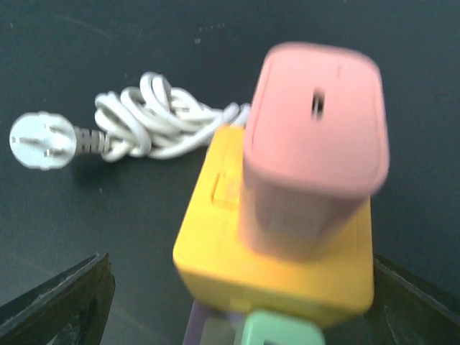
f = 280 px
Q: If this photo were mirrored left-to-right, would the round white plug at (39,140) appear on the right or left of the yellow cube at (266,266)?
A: Right
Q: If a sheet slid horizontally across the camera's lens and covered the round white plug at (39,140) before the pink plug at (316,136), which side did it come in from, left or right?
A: Left
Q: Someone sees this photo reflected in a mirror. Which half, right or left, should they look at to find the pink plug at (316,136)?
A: Left
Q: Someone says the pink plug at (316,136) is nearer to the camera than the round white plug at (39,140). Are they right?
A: Yes
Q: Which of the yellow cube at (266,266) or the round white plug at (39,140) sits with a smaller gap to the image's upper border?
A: The round white plug
